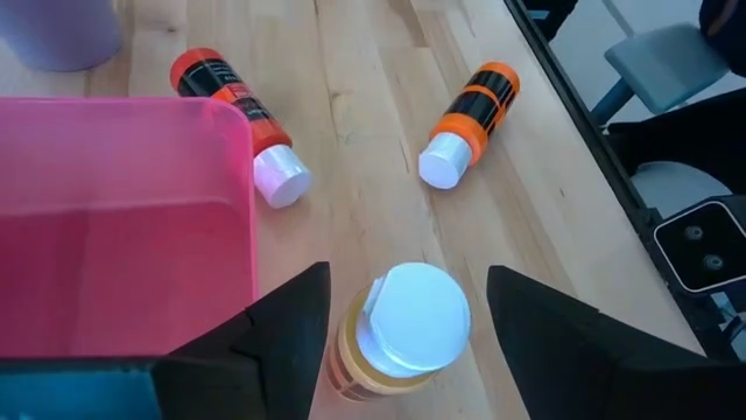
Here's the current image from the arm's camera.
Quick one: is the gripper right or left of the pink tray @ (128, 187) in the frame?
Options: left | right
right
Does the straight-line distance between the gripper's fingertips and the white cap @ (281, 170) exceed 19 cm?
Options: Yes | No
No
